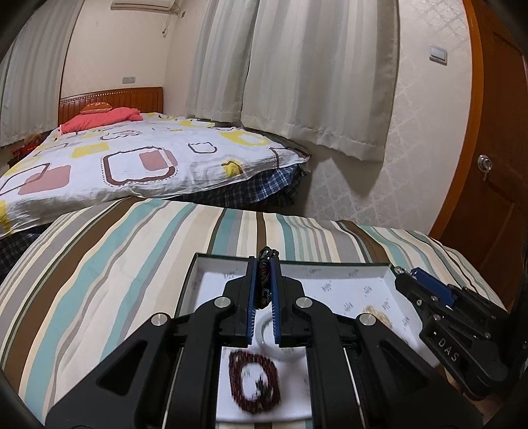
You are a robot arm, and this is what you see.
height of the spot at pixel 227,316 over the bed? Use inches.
It's 5.8 inches up.
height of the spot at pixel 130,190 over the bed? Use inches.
Its height is 0.0 inches.
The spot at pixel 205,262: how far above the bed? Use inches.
It's 0.6 inches up.
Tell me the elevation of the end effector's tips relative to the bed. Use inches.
The tips are 5.0 inches up.
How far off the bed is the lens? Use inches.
It's 8.7 inches up.
